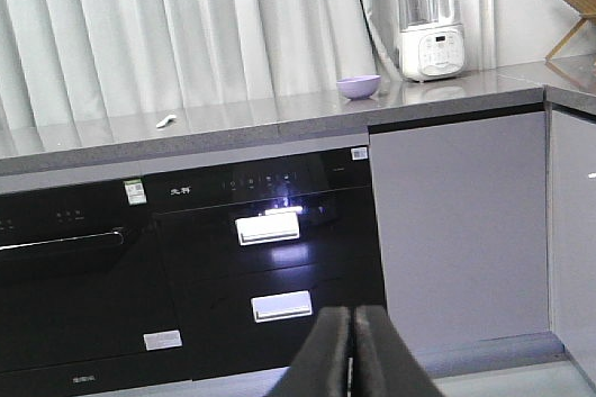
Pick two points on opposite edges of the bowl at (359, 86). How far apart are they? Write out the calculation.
Physical span ≈ 11.3 cm
Endpoints: (339, 89), (378, 85)
Span in pixels = √((378 − 339)² + (89 − 85)²) = 39 px
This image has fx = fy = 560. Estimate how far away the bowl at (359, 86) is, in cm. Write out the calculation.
Depth = focal length × physical span ÷ span in pixels = 560 × 11.3 ÷ 39 = 162.3 cm
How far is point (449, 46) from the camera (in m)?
1.802
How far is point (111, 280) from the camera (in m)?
1.532
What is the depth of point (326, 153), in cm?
146.2
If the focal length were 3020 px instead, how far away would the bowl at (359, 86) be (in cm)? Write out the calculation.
Depth = focal length × physical span ÷ span in pixels = 3020 × 11.3 ÷ 39 = 875.0 cm
